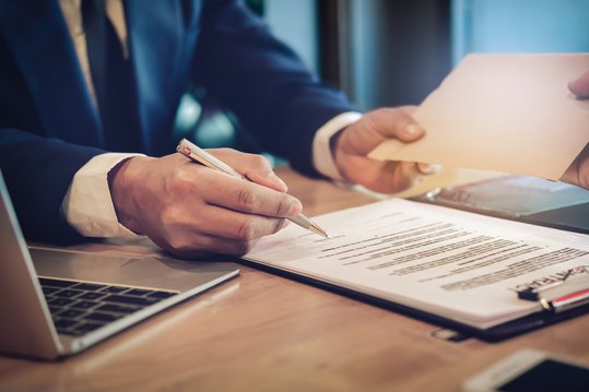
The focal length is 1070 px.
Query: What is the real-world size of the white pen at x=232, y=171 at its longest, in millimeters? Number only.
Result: 136
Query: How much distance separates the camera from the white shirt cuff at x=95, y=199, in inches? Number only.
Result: 35.3
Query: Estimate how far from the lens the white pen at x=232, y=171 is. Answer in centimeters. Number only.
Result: 84.2
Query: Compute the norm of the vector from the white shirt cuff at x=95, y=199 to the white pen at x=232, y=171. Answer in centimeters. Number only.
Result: 13.4
